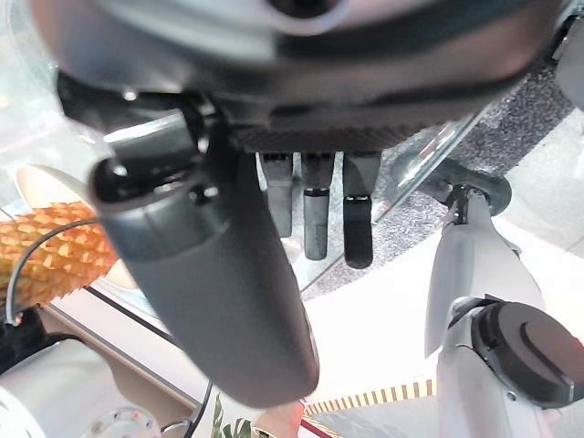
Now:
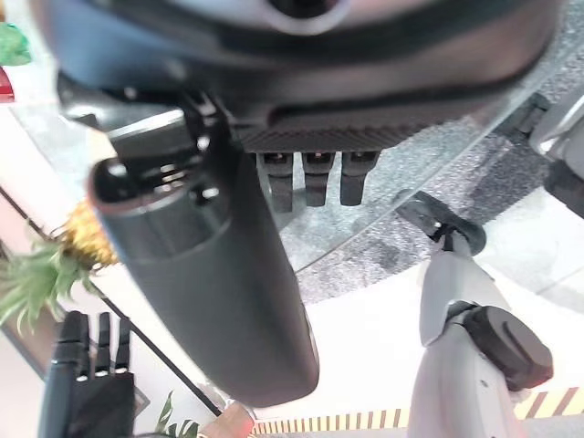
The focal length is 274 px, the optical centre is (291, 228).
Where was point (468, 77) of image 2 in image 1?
on the gripper
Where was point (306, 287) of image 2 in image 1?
[320, 277]
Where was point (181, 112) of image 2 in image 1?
moved
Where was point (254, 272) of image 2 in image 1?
on the gripper
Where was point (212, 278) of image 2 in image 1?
on the gripper
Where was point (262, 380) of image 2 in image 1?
on the gripper
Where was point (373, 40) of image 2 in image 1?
on the gripper
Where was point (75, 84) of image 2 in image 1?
on the gripper
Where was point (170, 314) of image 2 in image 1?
on the gripper
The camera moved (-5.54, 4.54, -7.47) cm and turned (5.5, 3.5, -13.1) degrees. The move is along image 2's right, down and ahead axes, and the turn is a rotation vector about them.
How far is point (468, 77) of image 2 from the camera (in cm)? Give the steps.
Same point in image 1: it moves with the camera, so can't triangulate
Depth ~ 4.9 cm
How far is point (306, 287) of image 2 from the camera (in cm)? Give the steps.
Same point in image 1: (320, 277)
Lens distortion: small
With the camera's turn undone = (320, 277) rotated by (-5.5, -3.5, 13.1) degrees = (289, 308)
Shift in y = 308 - 287 = 21 px
Pixels from centre = 308 - 228 = 80 px
Depth = (focal length * move down - pixels from centre * move ahead) / shift = (274 * 4.54 - 80 * (-7.47)) / 21 = (1243.96 - (-597.6)) / 21 = 1841.56 / 21 = 87.7 cm
